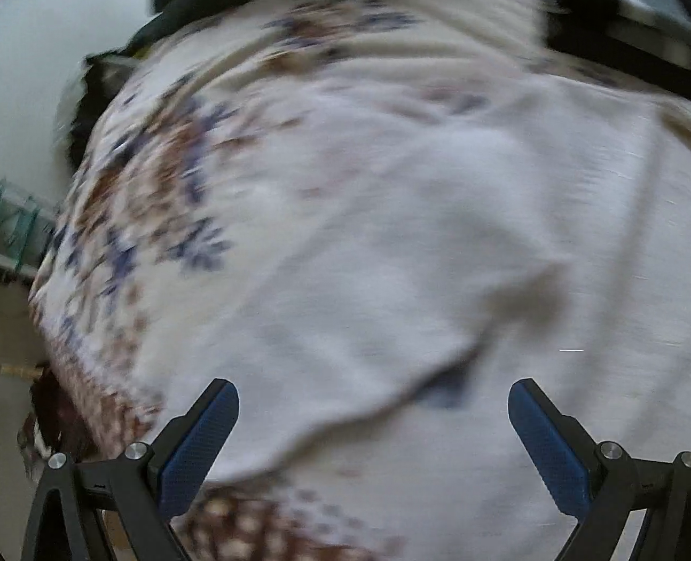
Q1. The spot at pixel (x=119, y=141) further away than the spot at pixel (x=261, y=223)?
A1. Yep

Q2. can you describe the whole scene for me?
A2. a white piece of fabric, maybe a garment, is spread over a cream blanket with blue and brown flowers. two dark gripper fingers with blue pads reach in from the bottom, and some dark and teal items are blurry around the edges.

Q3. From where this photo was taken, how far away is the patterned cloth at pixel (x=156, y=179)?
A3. 35.3 centimeters

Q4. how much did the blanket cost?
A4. can't tell from a photo

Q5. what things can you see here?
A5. white garment, floral blanket, two gripper fingers

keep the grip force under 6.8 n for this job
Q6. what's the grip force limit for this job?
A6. the grip force should stay under 6.8 n.

